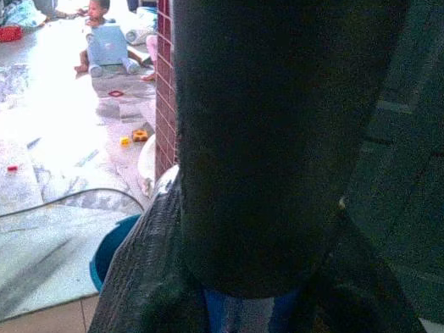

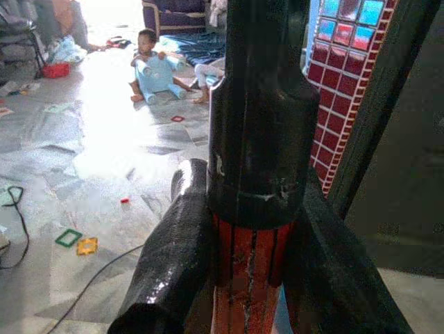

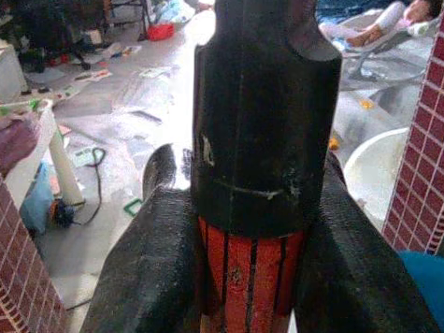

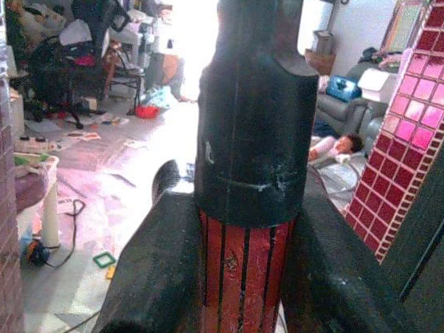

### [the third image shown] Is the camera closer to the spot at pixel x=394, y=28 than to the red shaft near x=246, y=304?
No.

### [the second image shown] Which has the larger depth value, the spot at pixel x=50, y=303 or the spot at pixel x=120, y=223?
The spot at pixel x=120, y=223.

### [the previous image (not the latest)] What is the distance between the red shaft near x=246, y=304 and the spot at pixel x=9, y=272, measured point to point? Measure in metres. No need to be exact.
0.80 meters.

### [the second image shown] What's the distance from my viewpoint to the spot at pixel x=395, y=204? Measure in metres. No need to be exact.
0.87 meters.

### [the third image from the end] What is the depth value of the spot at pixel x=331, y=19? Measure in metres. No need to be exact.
0.65 meters.

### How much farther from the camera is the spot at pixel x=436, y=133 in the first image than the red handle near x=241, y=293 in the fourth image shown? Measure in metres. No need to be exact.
0.68 meters.

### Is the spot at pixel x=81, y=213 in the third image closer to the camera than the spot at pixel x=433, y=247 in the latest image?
No.

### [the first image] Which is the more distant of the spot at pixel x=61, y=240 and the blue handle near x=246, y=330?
The spot at pixel x=61, y=240.

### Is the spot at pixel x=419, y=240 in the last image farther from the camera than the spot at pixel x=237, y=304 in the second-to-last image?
Yes.

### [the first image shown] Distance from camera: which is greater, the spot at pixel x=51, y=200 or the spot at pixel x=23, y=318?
The spot at pixel x=51, y=200.

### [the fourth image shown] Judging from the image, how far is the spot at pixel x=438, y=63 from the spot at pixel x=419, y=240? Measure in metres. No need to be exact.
0.42 meters.

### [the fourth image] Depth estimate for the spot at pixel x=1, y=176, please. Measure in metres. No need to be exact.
0.64 meters.

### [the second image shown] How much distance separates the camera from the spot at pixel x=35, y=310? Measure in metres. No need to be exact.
0.88 meters.

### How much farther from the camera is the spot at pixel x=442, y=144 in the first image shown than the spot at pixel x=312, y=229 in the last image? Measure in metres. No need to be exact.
0.70 meters.

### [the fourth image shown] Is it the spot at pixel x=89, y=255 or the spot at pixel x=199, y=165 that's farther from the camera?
The spot at pixel x=89, y=255.

